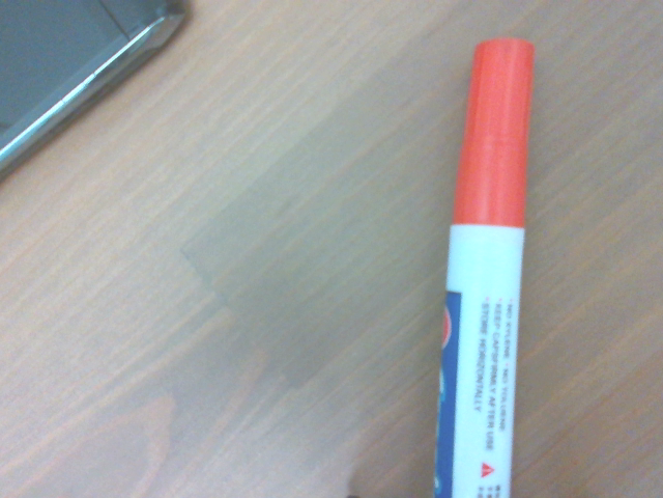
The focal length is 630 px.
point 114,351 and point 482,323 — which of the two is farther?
point 114,351

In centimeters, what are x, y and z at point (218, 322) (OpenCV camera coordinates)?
(-2.8, 1.9, 15.3)

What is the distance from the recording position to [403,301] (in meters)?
0.15

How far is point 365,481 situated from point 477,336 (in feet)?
0.15

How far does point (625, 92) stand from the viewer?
5.67 inches

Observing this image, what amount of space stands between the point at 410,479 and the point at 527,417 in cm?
3.1

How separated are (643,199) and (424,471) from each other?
8.0 cm

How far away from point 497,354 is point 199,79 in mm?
95

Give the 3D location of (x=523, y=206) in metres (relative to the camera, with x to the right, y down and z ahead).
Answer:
(0.040, -0.008, 0.134)

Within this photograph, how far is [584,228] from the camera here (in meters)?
0.14

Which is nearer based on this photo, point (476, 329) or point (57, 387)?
point (476, 329)

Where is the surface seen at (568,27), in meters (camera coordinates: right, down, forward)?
(0.054, -0.050, 0.146)

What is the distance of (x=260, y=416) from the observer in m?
0.15

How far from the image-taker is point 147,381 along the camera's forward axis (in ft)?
0.51

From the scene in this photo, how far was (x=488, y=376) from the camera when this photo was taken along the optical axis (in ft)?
0.43

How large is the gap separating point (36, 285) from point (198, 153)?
2.06 inches

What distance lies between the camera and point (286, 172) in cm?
15.2

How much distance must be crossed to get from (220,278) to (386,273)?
0.04 metres

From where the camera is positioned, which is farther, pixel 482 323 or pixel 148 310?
pixel 148 310

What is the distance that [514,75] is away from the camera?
133 millimetres

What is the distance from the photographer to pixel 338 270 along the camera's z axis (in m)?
0.15
